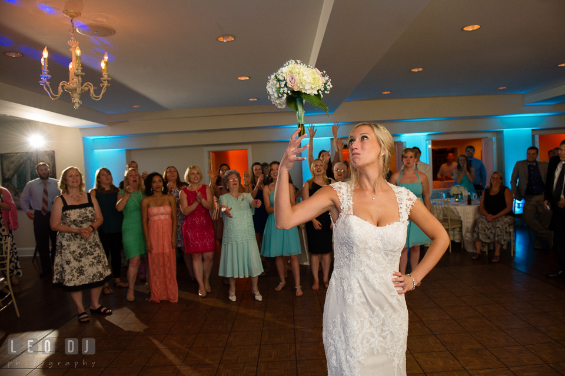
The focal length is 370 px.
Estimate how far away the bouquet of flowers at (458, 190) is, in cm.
733.6
